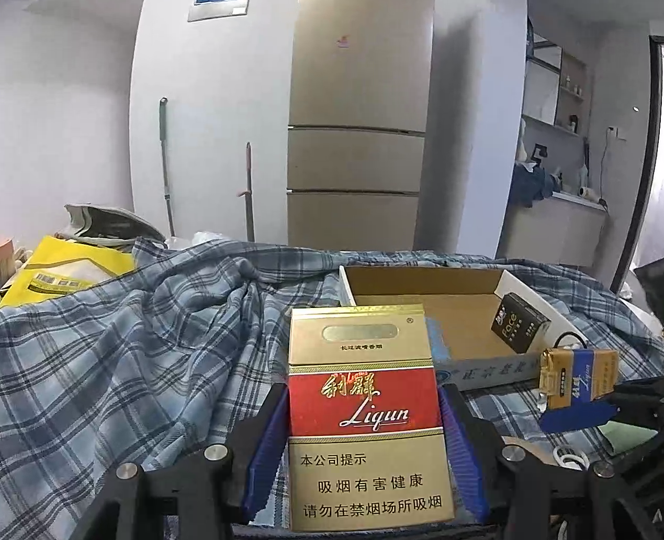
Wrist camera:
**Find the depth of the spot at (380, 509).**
The camera is 3.3 in from the spot at (380, 509).

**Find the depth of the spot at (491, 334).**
The camera is 13.1 in from the spot at (491, 334).

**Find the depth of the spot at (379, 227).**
The camera is 50.9 in from the spot at (379, 227).

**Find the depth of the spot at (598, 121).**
The camera is 58.7 in from the spot at (598, 121).

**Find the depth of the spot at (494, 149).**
The camera is 49.3 in from the spot at (494, 149).

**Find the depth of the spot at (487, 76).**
The camera is 43.8 in from the spot at (487, 76).

